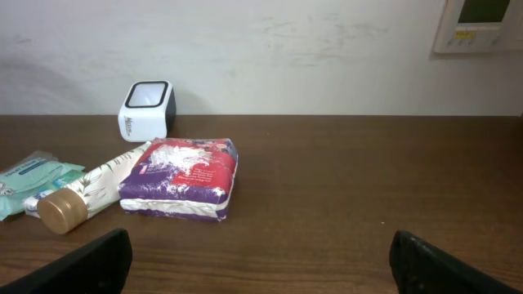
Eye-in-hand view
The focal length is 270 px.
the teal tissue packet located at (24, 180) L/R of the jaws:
left
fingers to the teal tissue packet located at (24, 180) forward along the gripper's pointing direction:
218 millimetres
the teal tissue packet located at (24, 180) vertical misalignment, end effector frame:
111 millimetres down
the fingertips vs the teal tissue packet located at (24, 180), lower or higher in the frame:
lower
